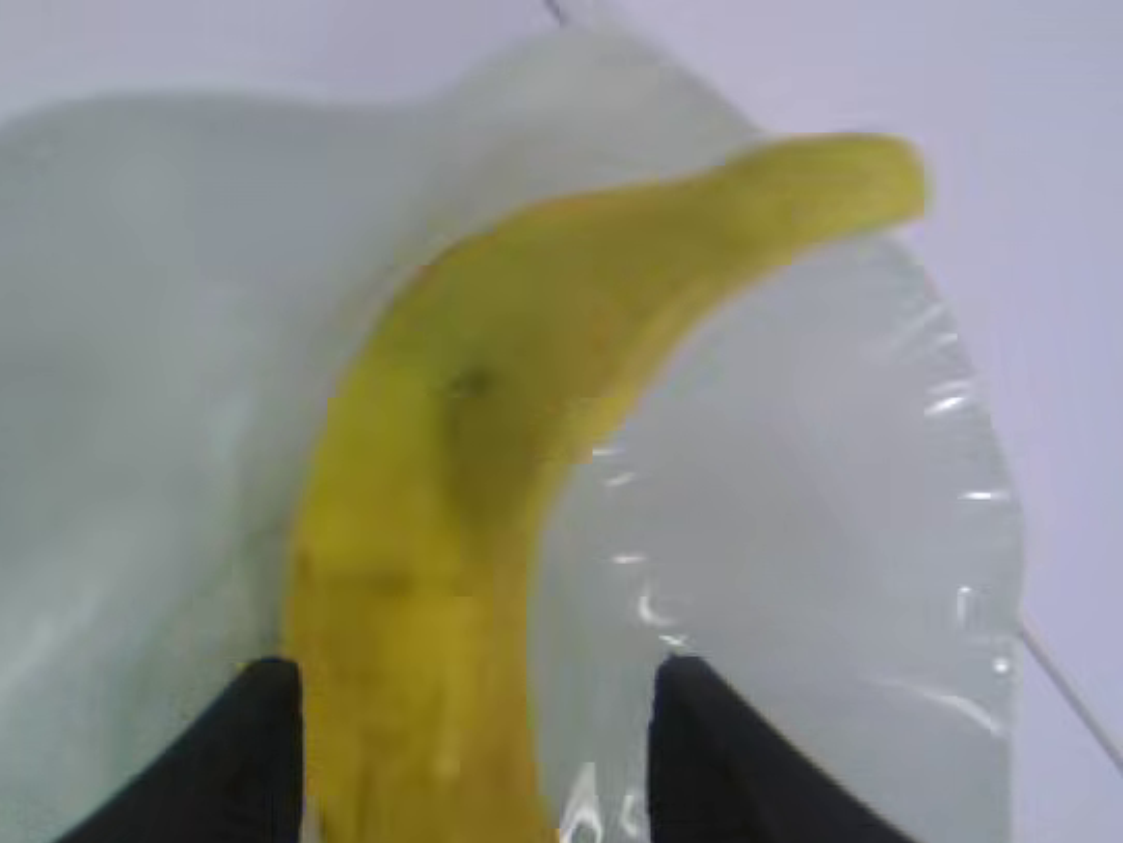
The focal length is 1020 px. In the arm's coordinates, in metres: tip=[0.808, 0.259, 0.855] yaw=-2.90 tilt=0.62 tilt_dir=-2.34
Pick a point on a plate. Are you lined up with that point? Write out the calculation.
Plate: at (69, 415)
Where the gripper would land if lowered vertically: (273, 625)
Offset right in the image ≈ -0.032 m
Offset up in the image ≈ 0.037 m
Image right, in the arm's axes = (cos(yaw), sin(yaw)) = (cos(-2.90), sin(-2.90)) = (-0.971, -0.239)
Image up, in the arm's axes = (-sin(yaw), cos(yaw)) = (0.239, -0.971)
Move = offset right × image right + offset up × image up = -0.032 × (-0.971, -0.239) + 0.037 × (0.239, -0.971) = (0.040, -0.028) m
New position = tip + move = (0.808, 0.259) + (0.040, -0.028) = (0.848, 0.231) m
Length of the move = √(0.040² + (-0.028)²) = 0.049 m
Lined up (within 0.02 m)? 0.049 ≥ 0.02, so no
